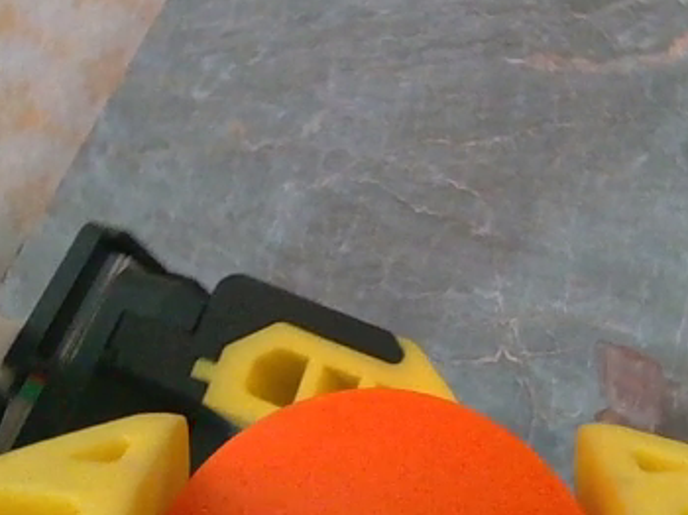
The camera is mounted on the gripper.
<question>The spot at (57, 358) vs the spot at (645, 455), which is nearer the lens?</question>
<answer>The spot at (645, 455).</answer>
<question>Say the depth of the spot at (24, 490). [inches]</question>
<answer>3.0 in.</answer>
<question>Give me the depth of the spot at (571, 453). [inches]</question>
<answer>14.2 in.</answer>
<question>What's the depth of the spot at (392, 54) in this frame? [inches]</question>
<answer>19.2 in.</answer>
<question>What's the z-distance of the spot at (140, 111) from the camera? [inches]</question>
<answer>25.2 in.</answer>
<question>How far into the scene is the spot at (352, 398), counting from the camera? [inches]</question>
<answer>3.2 in.</answer>
<question>how far is the spot at (392, 54) from the spot at (352, 398) in real life
[inches]</question>
<answer>17.1 in.</answer>
<question>Let me check the distance from the spot at (24, 490) to the spot at (645, 455). [inches]</question>
<answer>2.4 in.</answer>
